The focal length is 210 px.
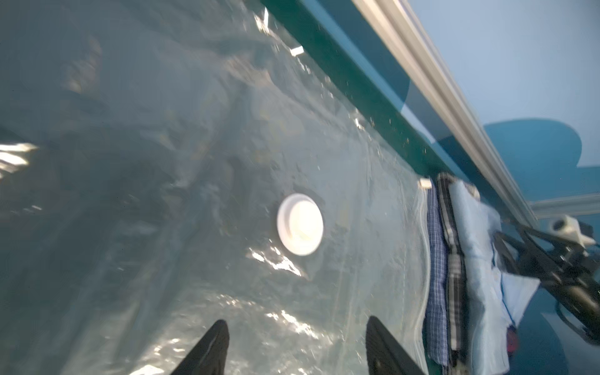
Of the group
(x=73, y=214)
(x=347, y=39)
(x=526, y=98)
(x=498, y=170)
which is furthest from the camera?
(x=498, y=170)

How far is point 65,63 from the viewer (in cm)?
11.9

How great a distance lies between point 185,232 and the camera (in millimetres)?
142

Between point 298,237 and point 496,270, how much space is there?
371mm

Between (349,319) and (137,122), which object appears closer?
(137,122)

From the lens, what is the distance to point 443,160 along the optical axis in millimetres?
440

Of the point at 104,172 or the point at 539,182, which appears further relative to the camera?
the point at 539,182

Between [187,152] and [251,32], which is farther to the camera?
[251,32]

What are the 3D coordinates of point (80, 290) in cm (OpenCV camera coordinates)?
(-11.5, 5.0, 11.0)

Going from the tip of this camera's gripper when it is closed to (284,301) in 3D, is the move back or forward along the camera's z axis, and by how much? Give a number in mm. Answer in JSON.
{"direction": "forward", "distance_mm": 81}

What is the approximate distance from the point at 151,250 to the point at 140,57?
0.120 metres

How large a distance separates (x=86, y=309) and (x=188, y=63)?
0.524ft

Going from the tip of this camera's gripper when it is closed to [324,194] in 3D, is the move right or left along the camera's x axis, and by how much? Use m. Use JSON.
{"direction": "right", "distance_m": 0.027}

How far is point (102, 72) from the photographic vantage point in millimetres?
129

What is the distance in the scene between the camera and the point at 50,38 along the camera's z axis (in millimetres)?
117

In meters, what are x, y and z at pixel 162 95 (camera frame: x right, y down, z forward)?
(-0.094, -0.062, 0.146)

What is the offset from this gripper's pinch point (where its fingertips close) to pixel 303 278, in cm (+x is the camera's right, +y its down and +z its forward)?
(0.5, 2.5, 9.5)

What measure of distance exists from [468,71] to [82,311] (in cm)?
48.5

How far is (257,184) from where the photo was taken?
17.7 cm

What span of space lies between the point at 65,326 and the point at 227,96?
0.163 meters

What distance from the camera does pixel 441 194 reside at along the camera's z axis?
36.3 centimetres

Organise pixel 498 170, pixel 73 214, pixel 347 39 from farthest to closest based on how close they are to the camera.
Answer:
pixel 498 170 > pixel 347 39 > pixel 73 214

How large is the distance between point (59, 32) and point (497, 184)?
28.28 inches

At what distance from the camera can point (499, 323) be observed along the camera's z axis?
0.332 metres

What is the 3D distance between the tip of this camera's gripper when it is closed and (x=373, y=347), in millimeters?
33

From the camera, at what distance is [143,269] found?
127 millimetres

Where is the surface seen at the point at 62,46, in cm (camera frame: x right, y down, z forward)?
(-13.5, -7.7, 12.0)
